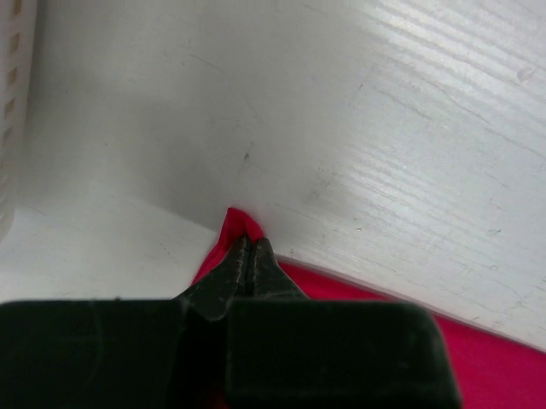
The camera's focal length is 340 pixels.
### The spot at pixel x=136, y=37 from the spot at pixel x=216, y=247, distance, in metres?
roughly 0.091m

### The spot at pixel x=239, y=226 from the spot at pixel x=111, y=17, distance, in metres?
roughly 0.090m

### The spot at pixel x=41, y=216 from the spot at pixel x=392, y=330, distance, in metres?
roughly 0.177m

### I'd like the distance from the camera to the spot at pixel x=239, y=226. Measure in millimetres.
Estimated at 149mm.

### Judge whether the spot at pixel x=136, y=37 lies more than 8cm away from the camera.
yes

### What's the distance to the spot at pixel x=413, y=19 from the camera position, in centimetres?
Approximately 9.9cm.

